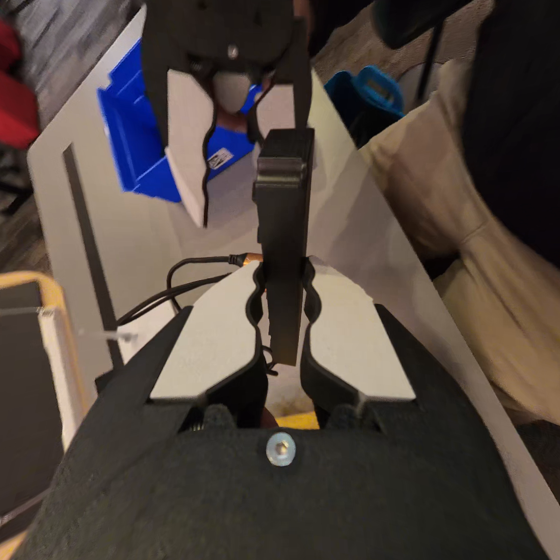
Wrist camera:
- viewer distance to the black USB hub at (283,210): 10 cm
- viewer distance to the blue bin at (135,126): 46 cm
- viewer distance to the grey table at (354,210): 34 cm
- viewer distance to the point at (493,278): 29 cm
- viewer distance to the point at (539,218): 23 cm
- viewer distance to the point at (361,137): 81 cm
